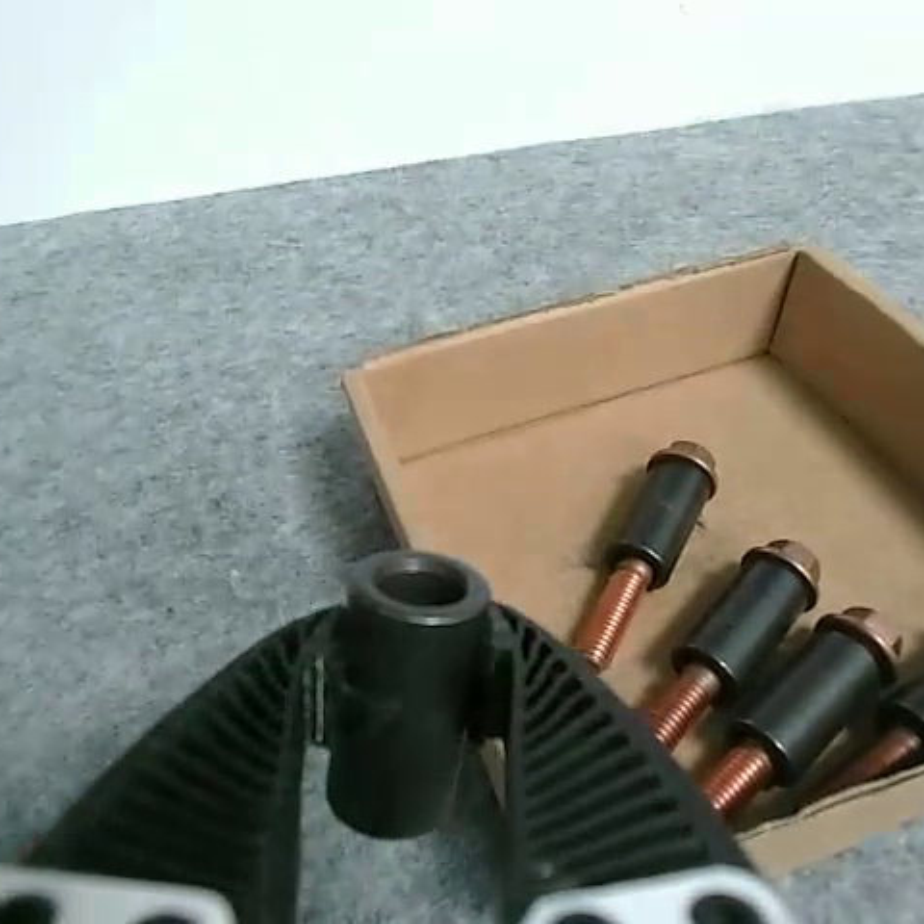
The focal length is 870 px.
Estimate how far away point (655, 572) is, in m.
0.22
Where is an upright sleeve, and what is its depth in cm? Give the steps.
Location: (405, 692)
Opposite edges: (354, 828), (442, 555)
Size in pixels = sqrt((442 - 354)^2 + (828 - 555)^2) = 287 px
Actual size: about 4.0 cm
Distance = focal length * actual size / size in pixels = 870 * 4.0 / 287 = 12.1 cm
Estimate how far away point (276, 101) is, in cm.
39.7
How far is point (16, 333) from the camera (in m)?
0.34
